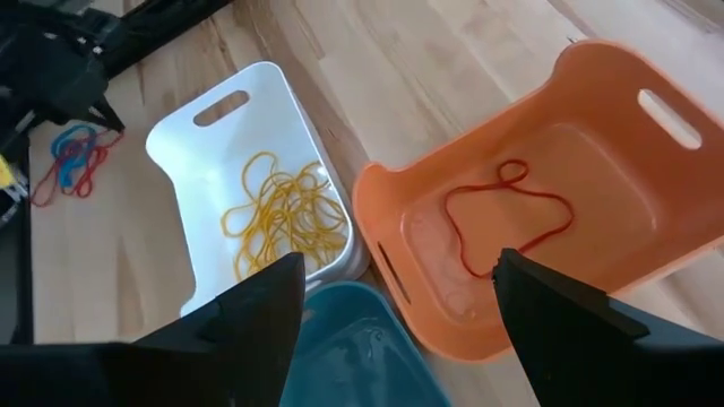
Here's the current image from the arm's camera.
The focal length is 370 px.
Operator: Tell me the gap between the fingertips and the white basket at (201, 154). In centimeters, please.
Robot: 31.9
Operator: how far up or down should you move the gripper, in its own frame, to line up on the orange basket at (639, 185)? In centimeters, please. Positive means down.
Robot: 2.7
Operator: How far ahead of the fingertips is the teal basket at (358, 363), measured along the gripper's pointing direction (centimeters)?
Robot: 12.8
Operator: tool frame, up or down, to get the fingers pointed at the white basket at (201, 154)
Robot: down
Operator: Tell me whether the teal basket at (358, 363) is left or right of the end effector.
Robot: left
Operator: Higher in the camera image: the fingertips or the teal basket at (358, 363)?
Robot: the fingertips
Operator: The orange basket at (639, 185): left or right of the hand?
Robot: right
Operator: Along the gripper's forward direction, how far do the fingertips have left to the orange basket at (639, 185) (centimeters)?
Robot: 16.2
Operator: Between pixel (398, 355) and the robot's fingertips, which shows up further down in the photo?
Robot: pixel (398, 355)
